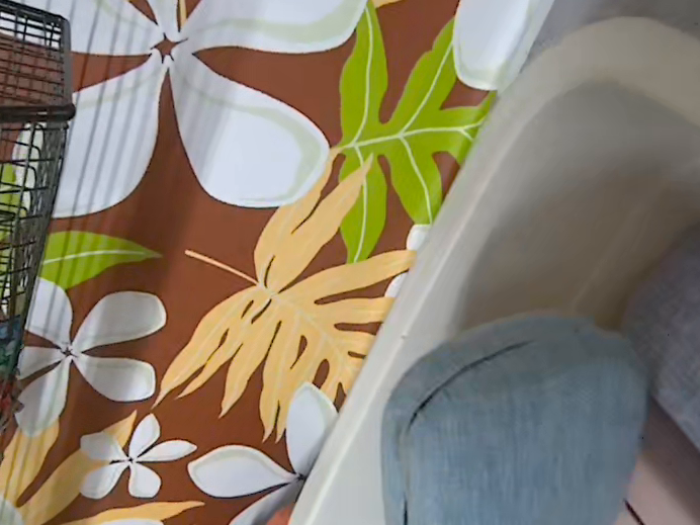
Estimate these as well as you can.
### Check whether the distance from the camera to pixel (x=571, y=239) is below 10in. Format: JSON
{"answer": true}

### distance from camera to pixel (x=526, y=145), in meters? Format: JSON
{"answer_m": 0.181}

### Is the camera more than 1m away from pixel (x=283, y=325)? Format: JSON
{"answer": false}

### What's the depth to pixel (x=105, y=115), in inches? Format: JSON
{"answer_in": 16.7}

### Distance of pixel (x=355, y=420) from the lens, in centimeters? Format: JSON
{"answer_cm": 22.9}

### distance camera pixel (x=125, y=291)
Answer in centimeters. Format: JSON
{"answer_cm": 49.8}

